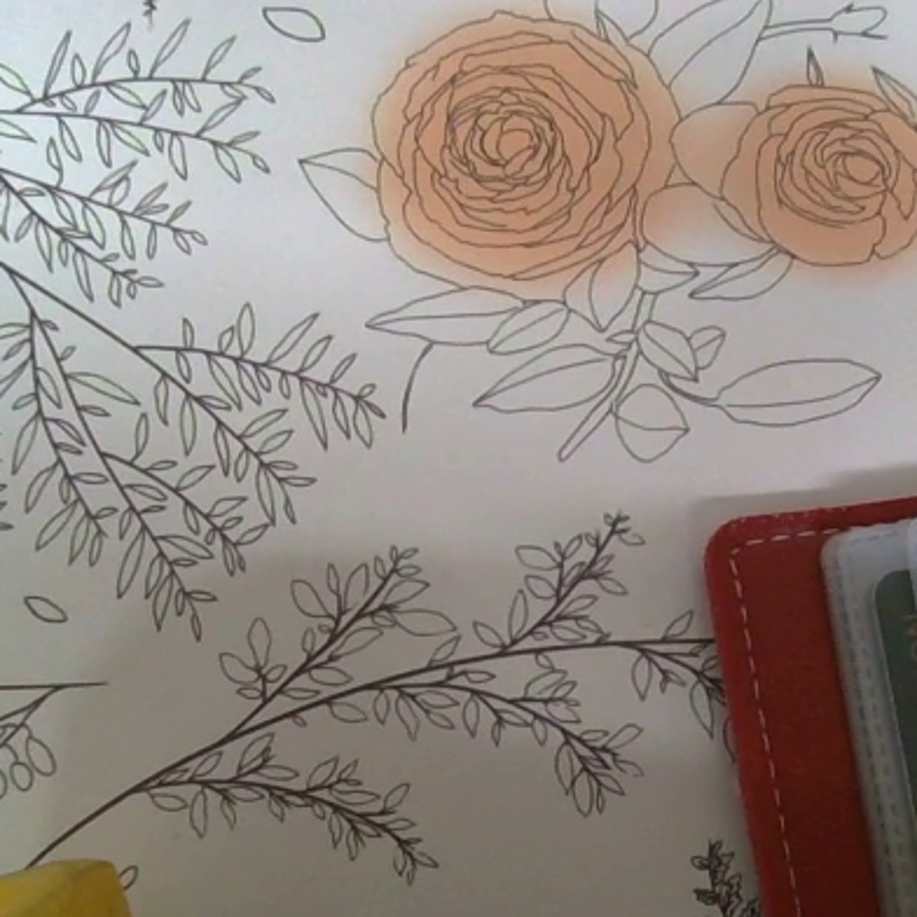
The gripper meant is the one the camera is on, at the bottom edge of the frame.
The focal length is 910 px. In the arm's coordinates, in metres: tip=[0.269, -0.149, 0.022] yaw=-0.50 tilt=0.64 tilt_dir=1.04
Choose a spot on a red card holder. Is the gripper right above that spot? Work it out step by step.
Red card holder: pixel (789, 712)
Where the gripper would land: (575, 879)
Error right in the image ≈ 0.025 m
Error up in the image ≈ 0.019 m
Image right, in the arm's axes = (cos(yaw), sin(yaw)) = (cos(-0.50), sin(-0.50)) = (0.878, -0.479)
Image up, in the arm's axes = (-sin(yaw), cos(yaw)) = (0.479, 0.878)
Move = error right × image right + error up × image up = 0.025 × (0.878, -0.479) + 0.019 × (0.479, 0.878) = (0.031, 0.005) m
Target = tip + move = (0.269, -0.149) + (0.031, 0.005) = (0.300, -0.144) m
Distance to move = √(0.031² + 0.005²) = 0.031 m
Lined up (within 0.02 m)? 0.031 ≥ 0.02, so no
